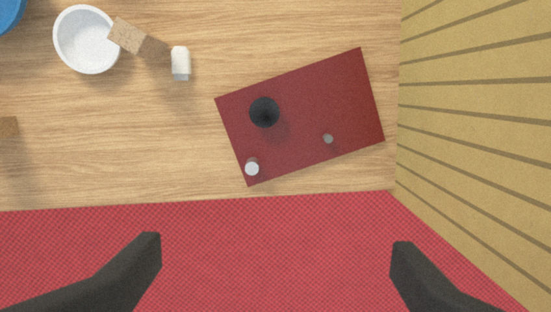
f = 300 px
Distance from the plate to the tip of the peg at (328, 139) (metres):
0.012
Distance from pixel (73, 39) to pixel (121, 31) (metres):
0.102
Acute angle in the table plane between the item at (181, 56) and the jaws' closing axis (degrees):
89
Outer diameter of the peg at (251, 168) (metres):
0.016
